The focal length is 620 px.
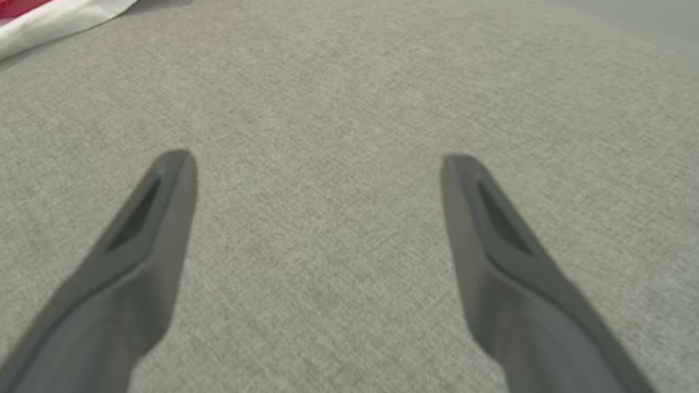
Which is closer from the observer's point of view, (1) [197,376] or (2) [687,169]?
(1) [197,376]

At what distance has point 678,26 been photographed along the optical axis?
23.36 inches

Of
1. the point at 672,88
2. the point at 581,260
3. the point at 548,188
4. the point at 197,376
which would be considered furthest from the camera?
the point at 672,88

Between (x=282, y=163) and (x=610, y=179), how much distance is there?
0.376ft

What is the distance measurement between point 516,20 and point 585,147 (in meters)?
0.129

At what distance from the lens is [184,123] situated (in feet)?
0.839

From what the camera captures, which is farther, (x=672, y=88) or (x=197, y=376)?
(x=672, y=88)

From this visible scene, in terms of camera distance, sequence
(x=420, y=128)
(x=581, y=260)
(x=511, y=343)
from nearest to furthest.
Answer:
(x=511, y=343), (x=581, y=260), (x=420, y=128)

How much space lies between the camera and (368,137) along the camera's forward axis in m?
0.242

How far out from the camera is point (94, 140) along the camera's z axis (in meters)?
0.252

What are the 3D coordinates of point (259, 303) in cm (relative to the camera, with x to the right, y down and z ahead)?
(-2.6, 3.1, 18.4)

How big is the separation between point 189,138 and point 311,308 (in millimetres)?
102

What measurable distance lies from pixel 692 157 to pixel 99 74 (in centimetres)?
26.0

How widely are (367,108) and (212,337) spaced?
12.1 centimetres

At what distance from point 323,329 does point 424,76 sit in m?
0.141

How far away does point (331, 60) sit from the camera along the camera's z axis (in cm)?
29.2

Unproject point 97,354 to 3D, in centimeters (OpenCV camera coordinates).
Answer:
(-2.9, 1.8, 7.2)

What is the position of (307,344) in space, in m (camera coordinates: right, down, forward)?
(-0.012, 0.040, 0.173)

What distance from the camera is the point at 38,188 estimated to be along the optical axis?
0.232 m

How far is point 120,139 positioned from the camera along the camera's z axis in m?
0.251

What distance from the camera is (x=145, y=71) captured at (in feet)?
0.965

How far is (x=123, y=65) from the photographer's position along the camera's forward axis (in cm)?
30.0

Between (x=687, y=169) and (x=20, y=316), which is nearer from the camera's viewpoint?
(x=20, y=316)
